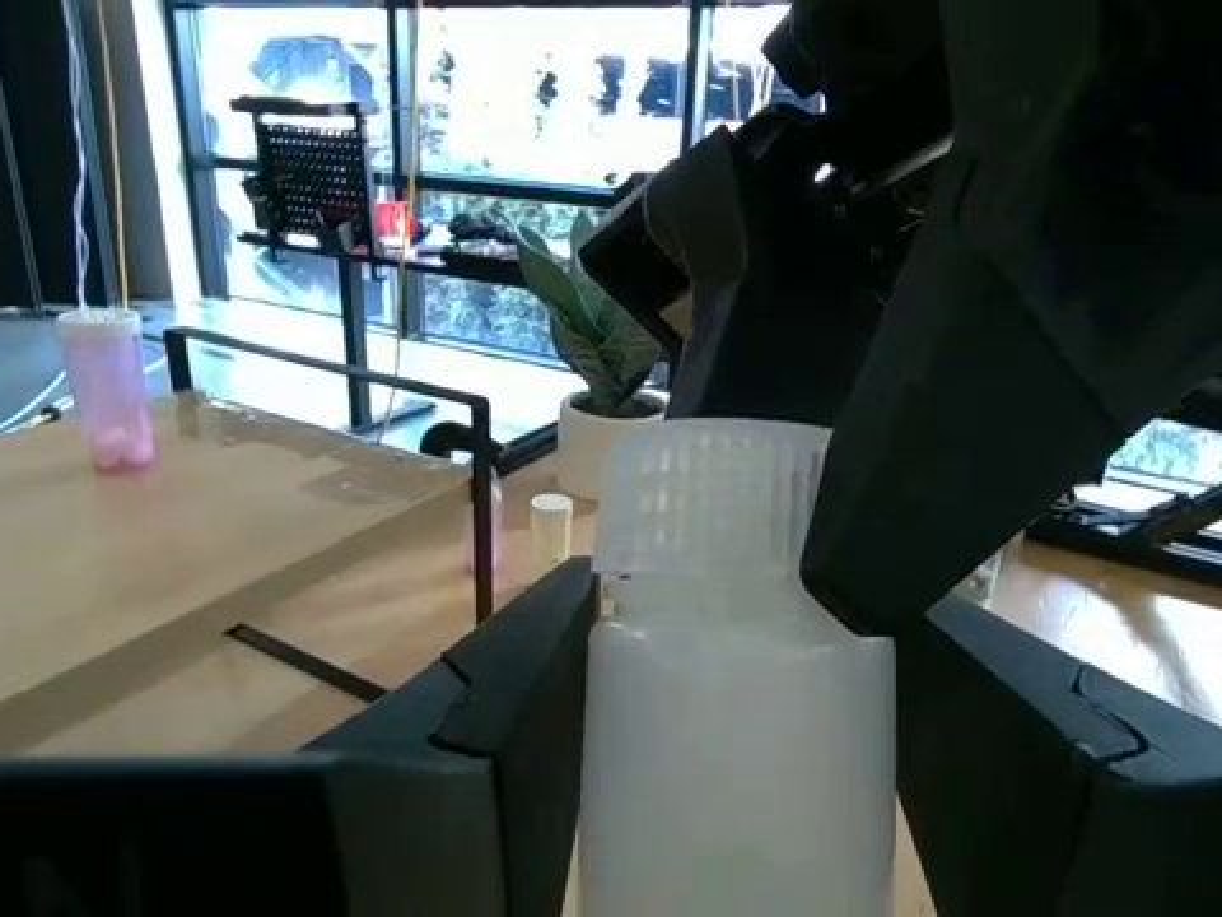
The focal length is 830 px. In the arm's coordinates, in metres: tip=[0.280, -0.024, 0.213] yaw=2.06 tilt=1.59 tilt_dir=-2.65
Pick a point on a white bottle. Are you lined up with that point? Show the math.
White bottle: pixel (734, 673)
Spot straight below the gripper: below the image
Gap right in the image ≈ -0.003 m
Gap up in the image ≈ -0.027 m, ignoring height (the point only appears above the landing spot because of the viewpoint)
Image right, in the arm's axes = (cos(yaw), sin(yaw)) = (cos(2.06), sin(2.06)) = (-0.470, 0.883)
Image up, in the arm's axes = (-sin(yaw), cos(yaw)) = (-0.883, -0.470)
Move = gap right × image right + gap up × image up = -0.003 × (-0.470, 0.883) + (-0.027) × (-0.883, -0.470) = (0.025, 0.010) m
New position = tip + move = (0.280, -0.024) + (0.025, 0.010) = (0.305, -0.014) m
Distance to move = √(0.025² + 0.010²) = 0.027 m
Lined up (within 0.02 m)? 0.027 ≥ 0.02, so no
